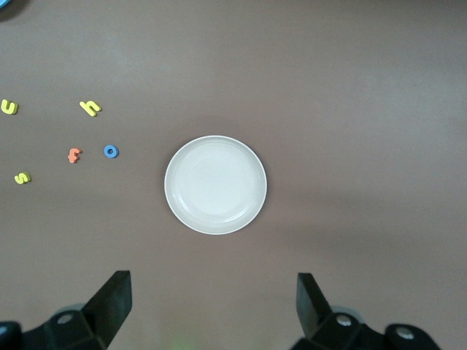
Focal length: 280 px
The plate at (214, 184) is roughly 20 centimeters across.
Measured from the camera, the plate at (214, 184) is 57 centimeters away.
